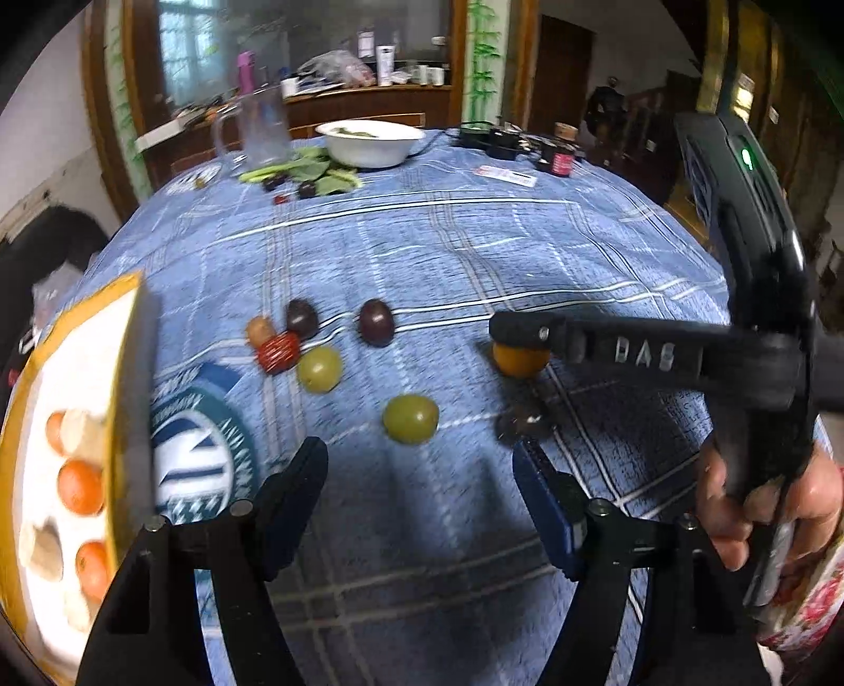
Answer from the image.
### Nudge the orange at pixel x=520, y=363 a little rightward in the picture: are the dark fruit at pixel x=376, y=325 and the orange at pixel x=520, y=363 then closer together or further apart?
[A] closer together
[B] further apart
B

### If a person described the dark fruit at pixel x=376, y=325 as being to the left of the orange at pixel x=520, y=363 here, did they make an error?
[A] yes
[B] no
B

